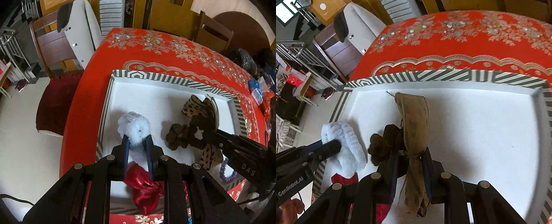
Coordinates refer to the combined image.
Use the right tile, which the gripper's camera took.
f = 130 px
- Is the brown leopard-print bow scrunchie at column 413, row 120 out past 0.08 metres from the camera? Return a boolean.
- True
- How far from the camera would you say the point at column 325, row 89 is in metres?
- 2.033 metres
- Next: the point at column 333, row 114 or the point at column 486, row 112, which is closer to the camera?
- The point at column 486, row 112
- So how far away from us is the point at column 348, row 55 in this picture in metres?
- 0.693 metres
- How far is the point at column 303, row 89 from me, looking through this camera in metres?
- 1.611 metres
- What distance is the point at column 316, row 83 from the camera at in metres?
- 1.984 metres
